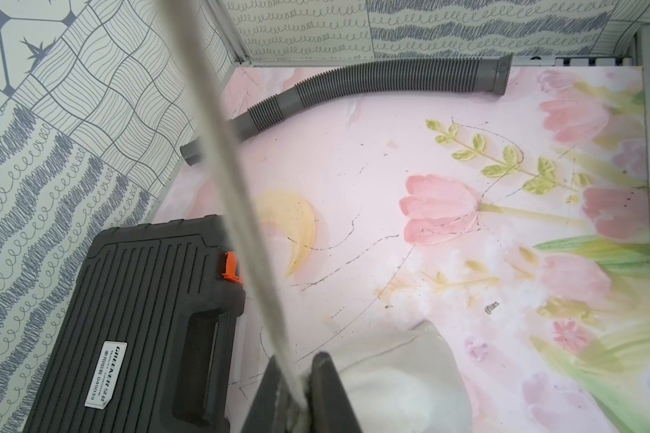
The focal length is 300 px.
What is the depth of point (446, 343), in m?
0.339
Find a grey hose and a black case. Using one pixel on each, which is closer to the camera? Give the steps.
Grey hose: at (451, 74), depth ≈ 45.9 cm
Black case: at (154, 298), depth ≈ 40.3 cm
Depths: 40.3 < 45.9
Closer to the camera: black case
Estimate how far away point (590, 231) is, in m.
0.340
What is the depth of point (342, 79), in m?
0.526
